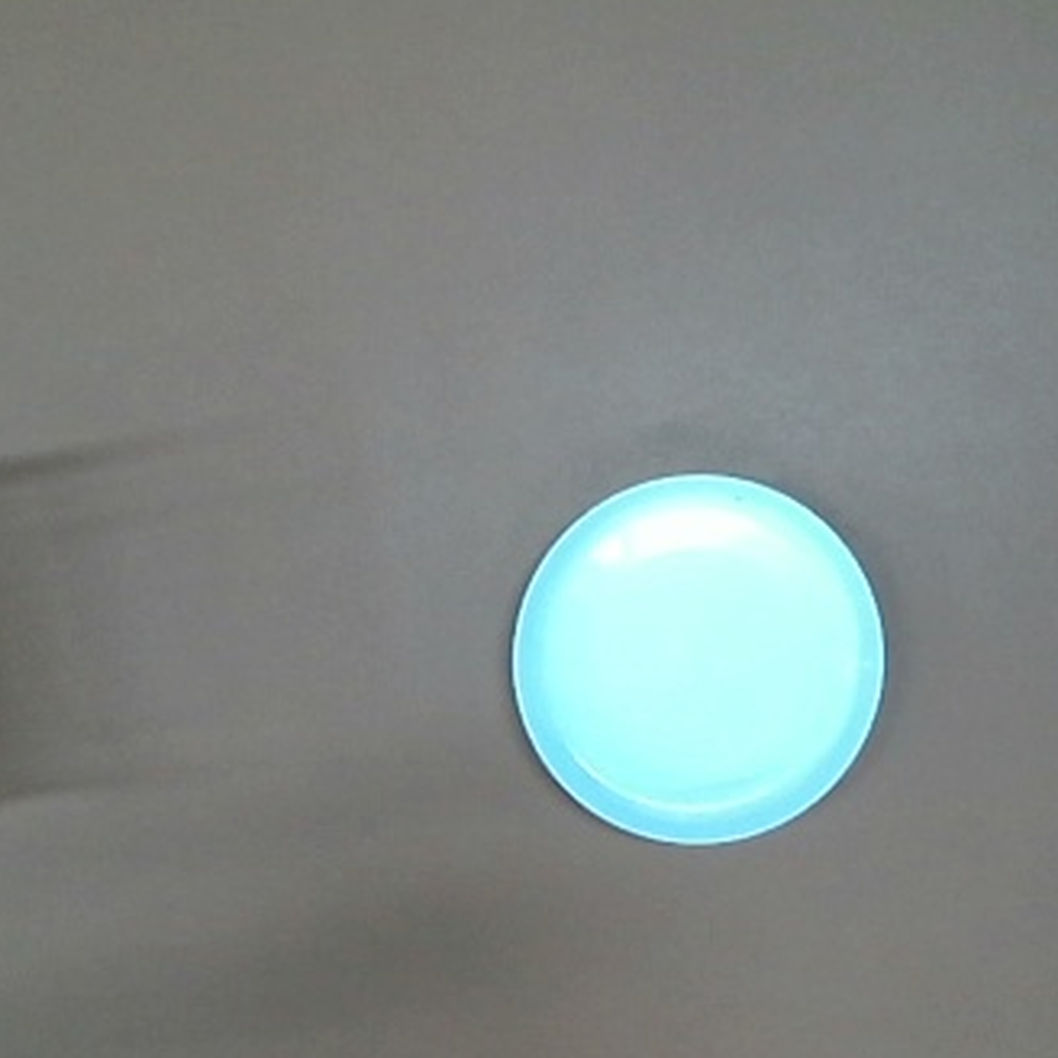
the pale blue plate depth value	63 cm
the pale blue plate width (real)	18 cm
